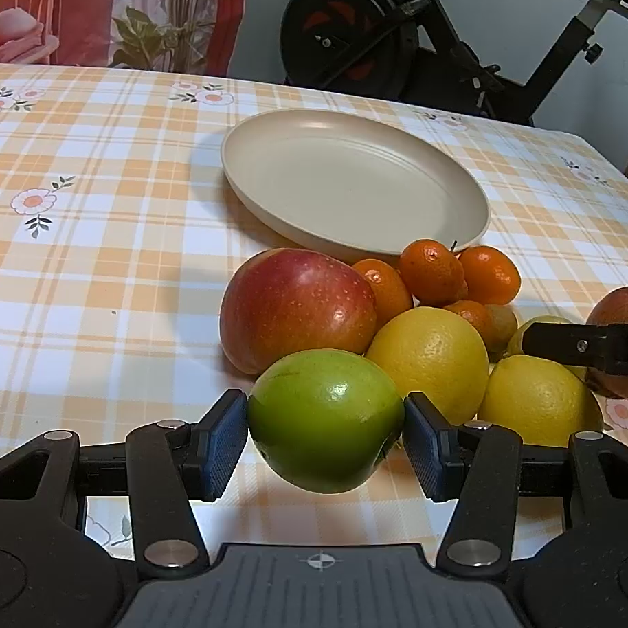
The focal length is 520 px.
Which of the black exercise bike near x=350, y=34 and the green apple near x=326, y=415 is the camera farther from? the black exercise bike
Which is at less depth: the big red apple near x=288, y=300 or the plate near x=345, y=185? the big red apple
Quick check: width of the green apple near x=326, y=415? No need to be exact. 41 millimetres
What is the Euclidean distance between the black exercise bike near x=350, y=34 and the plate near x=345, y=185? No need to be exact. 1170 millimetres
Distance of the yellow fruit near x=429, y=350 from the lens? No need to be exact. 204 millimetres
